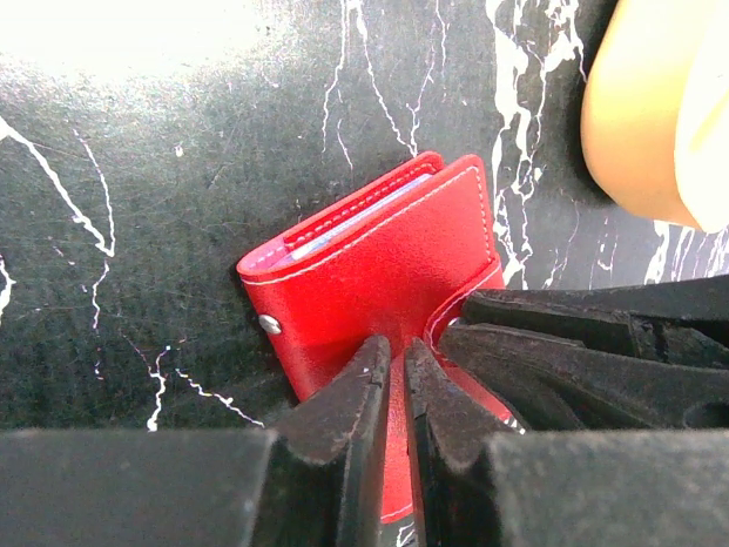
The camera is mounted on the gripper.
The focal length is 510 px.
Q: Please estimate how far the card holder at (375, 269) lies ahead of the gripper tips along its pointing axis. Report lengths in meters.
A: 0.010 m.
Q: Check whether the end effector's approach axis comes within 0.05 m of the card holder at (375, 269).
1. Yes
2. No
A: 1.
